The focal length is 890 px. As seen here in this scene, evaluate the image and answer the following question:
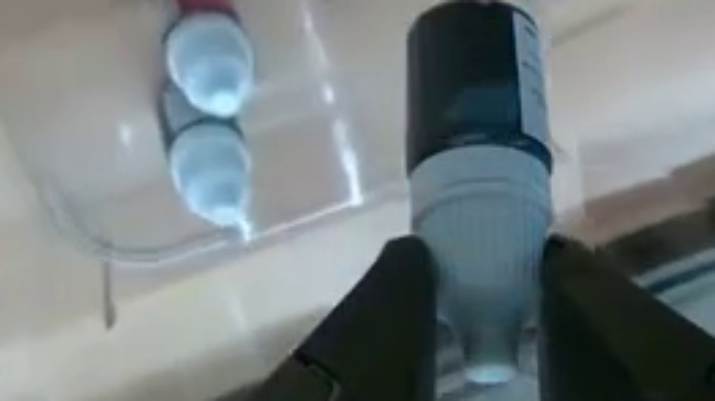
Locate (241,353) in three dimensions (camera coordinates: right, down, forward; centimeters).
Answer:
(-3.7, 4.9, 29.4)

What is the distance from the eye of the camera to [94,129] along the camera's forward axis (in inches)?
9.20

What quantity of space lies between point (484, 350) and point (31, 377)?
0.687ft

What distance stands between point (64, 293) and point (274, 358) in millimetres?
73

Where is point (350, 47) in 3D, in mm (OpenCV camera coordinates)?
(-1, -42, 240)

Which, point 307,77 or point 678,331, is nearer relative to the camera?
point 678,331

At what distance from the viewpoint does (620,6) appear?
0.258m

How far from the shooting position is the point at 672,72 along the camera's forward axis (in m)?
0.278

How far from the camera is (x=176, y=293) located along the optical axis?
0.894ft

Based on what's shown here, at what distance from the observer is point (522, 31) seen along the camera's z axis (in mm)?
119

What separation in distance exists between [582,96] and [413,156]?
0.175m

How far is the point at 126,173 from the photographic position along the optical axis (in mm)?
244

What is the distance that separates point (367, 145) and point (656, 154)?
0.346 feet

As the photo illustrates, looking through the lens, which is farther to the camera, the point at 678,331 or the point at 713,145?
the point at 713,145

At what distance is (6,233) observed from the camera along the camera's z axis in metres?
0.244

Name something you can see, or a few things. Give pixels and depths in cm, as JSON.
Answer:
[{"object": "small dark dropper bottle", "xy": [476, 96], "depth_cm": 11.0}]

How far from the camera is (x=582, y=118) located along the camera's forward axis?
0.278 m

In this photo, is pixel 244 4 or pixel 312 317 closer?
pixel 244 4
